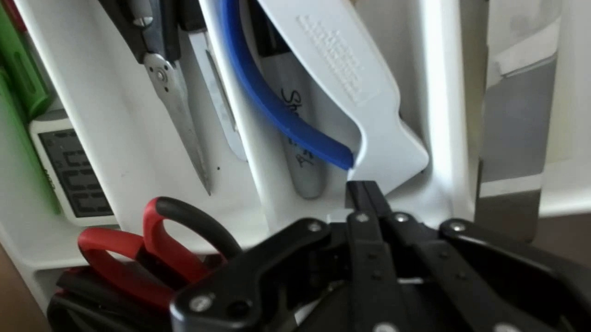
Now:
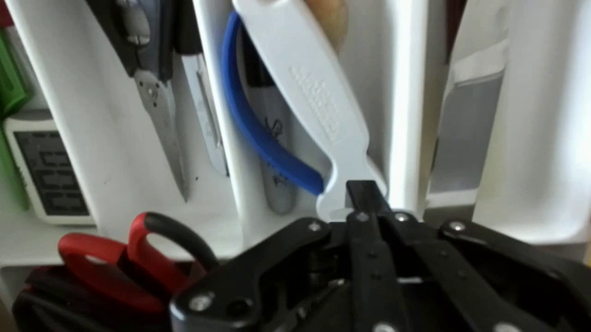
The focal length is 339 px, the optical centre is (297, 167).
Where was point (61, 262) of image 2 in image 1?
[86, 261]
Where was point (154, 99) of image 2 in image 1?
[165, 83]
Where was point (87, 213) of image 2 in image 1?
[111, 211]
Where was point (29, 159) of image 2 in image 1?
[55, 160]
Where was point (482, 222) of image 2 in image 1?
[551, 188]
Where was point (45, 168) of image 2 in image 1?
[70, 169]
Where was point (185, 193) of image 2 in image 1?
[207, 184]
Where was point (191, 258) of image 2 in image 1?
[215, 250]
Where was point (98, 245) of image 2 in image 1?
[116, 239]
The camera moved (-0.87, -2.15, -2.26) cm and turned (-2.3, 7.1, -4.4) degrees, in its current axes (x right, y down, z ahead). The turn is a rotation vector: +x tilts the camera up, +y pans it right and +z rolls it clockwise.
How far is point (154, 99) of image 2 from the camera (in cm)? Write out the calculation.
In image 1: (165, 83)
Lens distortion: small
Corrected for the turn = (165, 83) rotated by (2.3, -7.1, 4.4) degrees = (120, 51)
Parallax in y = 51 − 99 = -48 px
Pixels from centre = 51 − 167 = -116 px
Depth = (focal length × move down − pixels from centre × move ahead) / parallax = (339 × (-2.15) − (-116) × (-2.26)) / (-48) = (-728.85 − 262.16) / (-48) = -991.01 / (-48) = 20.6 cm
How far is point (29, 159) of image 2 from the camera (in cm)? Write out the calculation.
In image 1: (55, 160)
Lens distortion: small
Corrected for the turn = (55, 160) rotated by (2.3, -7.1, 4.4) degrees = (-14, 123)
Parallax in x = -14 − 29 = -43 px
Pixels from centre = -14 − 297 = -311 px
Depth = (focal length × move right − pixels from centre × move ahead) / parallax = (339 × (-0.87) − (-311) × (-2.26)) / (-43) = (-294.93 − 702.86) / (-43) = -997.79 / (-43) = 23.2 cm
